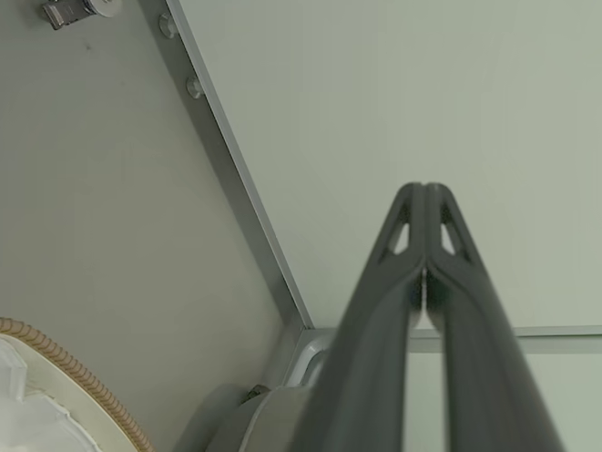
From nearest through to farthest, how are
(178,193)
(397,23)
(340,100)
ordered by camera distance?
(397,23) < (340,100) < (178,193)

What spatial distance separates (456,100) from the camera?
56.7 cm

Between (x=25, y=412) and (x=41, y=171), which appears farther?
(x=41, y=171)

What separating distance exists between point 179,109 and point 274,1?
25.6 cm

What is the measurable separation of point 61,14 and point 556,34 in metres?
0.565

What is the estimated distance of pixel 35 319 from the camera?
1.748 feet

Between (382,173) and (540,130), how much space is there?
0.247 m

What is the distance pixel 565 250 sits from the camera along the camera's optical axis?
26.90 inches

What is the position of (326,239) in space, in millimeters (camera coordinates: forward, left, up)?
(817, -47, -23)

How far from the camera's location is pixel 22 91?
52.2 centimetres

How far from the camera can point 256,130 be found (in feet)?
2.290

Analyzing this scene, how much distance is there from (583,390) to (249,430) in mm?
650

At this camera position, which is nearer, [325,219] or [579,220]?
[579,220]

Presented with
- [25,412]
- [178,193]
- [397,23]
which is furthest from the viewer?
[178,193]

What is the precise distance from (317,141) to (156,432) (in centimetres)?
44.6

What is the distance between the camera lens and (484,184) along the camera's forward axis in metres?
0.647

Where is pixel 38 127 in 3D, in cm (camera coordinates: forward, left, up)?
(53.9, 27.7, 10.9)

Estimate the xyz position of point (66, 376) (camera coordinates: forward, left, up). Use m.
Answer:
(0.411, 0.180, -0.117)

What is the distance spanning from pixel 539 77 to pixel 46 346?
1.883 ft

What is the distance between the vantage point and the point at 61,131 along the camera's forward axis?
56.2cm

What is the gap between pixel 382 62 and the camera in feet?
1.847

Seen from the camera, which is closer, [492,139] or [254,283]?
[492,139]

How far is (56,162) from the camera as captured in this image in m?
0.558
